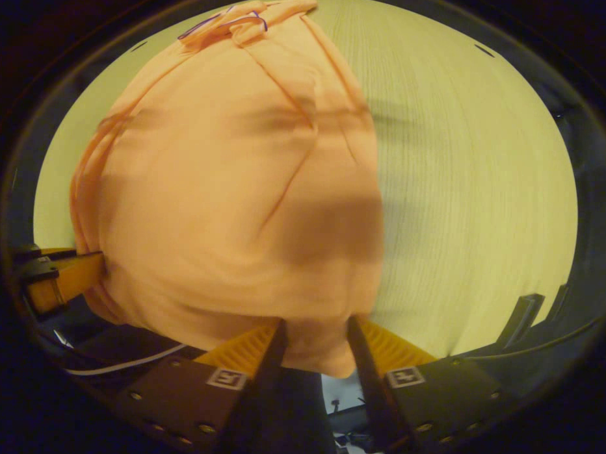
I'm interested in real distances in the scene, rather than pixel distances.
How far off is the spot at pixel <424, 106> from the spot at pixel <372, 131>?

approximately 0.064 meters

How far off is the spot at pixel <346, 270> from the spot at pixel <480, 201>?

approximately 0.125 meters

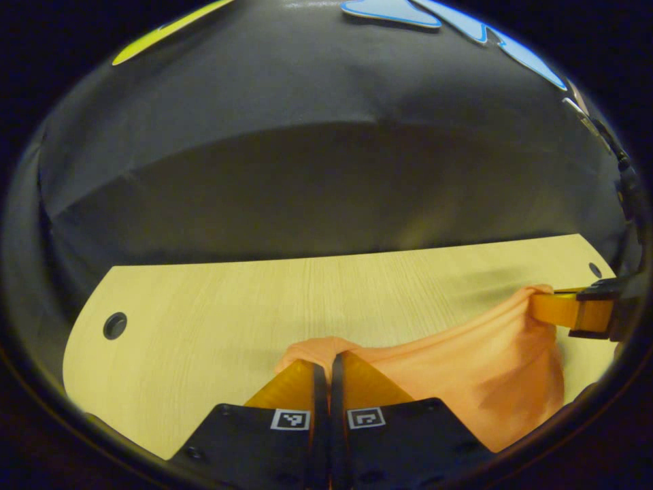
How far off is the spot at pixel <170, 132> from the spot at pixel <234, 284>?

approximately 0.235 meters

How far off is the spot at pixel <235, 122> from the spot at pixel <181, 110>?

approximately 0.065 meters

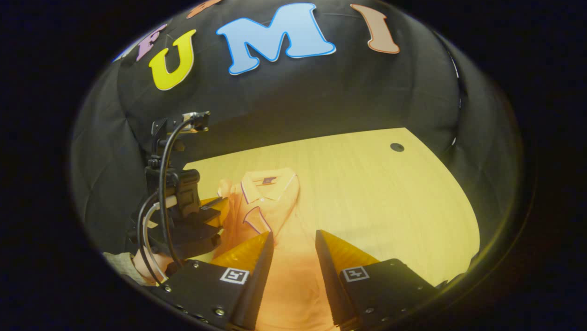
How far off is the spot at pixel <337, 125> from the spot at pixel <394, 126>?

approximately 0.288 meters

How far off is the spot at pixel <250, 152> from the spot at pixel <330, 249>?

approximately 0.586 meters

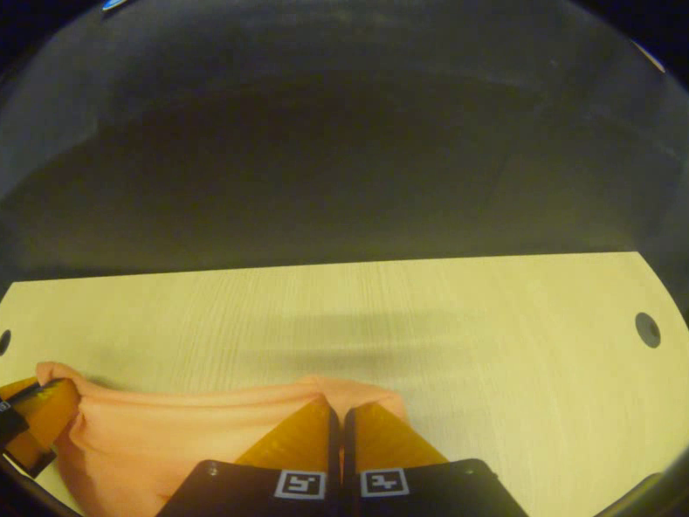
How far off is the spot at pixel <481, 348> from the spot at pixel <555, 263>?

approximately 0.190 meters

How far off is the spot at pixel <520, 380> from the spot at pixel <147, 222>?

approximately 0.372 meters

